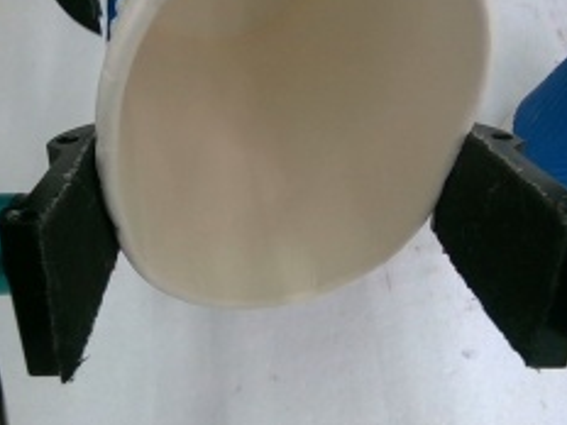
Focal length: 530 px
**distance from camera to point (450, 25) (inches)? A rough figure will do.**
4

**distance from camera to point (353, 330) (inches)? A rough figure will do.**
9

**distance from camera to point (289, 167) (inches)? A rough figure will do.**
5

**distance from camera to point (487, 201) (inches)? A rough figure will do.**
4

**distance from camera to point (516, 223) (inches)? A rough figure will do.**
3

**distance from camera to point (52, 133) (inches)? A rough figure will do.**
8

